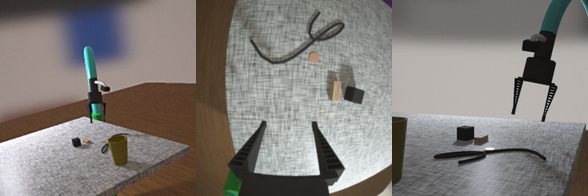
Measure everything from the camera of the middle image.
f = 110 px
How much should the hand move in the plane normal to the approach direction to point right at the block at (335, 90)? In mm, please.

Approximately 100 millimetres to the right and 33 millimetres up.

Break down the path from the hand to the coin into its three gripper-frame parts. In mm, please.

To get to the coin: 51 millimetres to the right, 102 millimetres up and 93 millimetres forward.

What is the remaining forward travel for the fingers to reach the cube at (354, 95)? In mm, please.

About 64 millimetres.

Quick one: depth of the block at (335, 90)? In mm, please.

Looks like 237 millimetres.

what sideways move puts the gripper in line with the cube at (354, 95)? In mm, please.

It's 144 millimetres to the right.

